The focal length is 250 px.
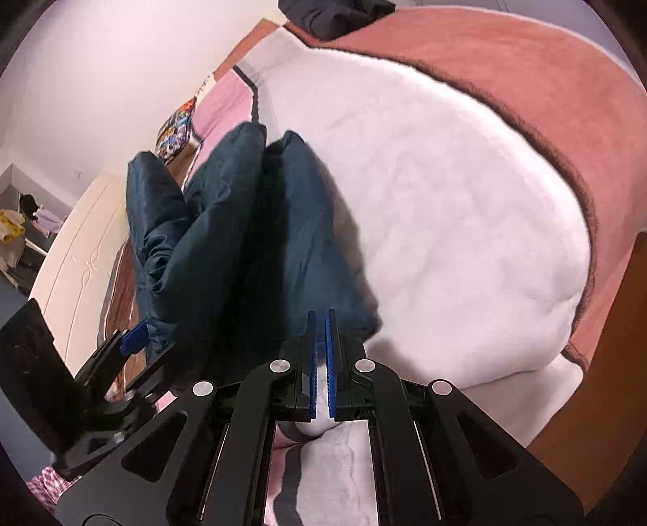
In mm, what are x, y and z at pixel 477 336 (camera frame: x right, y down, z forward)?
(106, 51, 136)

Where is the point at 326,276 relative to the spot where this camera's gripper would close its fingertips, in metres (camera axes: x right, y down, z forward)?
(0.005, -0.024, 0.073)

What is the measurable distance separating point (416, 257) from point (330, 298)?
2.98 inches

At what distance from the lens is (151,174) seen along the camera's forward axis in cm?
23.2

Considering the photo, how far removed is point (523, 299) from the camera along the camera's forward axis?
0.124m

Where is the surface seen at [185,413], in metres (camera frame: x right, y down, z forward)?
(-0.039, 0.044, 0.054)

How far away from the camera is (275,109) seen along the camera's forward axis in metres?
0.541

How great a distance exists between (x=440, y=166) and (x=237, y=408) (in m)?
0.237

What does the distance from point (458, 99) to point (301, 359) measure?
0.315 meters

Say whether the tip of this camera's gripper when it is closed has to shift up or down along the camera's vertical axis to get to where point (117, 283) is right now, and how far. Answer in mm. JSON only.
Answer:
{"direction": "down", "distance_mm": 73}

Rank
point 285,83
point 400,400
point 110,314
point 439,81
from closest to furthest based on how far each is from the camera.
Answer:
point 400,400 → point 439,81 → point 285,83 → point 110,314

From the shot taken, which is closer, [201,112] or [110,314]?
[110,314]

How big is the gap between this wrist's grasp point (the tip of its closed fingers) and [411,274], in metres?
0.090

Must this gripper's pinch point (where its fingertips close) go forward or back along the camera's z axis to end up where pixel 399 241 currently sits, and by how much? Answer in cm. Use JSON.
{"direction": "forward", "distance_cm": 7.0}

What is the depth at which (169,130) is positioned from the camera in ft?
3.550

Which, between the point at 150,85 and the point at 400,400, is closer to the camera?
the point at 400,400

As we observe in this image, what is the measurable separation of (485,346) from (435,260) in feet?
0.246

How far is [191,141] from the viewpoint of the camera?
1.057m

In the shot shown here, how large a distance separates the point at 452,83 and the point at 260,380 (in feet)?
1.227

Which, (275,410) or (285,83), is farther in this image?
(285,83)

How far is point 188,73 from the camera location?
105.3 centimetres

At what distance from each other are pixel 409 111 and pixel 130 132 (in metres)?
1.874

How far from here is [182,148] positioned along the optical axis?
3.546 feet

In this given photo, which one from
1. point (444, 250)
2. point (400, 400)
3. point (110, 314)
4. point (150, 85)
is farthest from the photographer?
point (150, 85)

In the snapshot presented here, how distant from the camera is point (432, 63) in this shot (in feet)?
0.858

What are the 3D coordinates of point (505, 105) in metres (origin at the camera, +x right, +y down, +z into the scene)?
(0.202, -0.169, 0.170)

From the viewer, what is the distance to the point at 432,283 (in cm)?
16.9
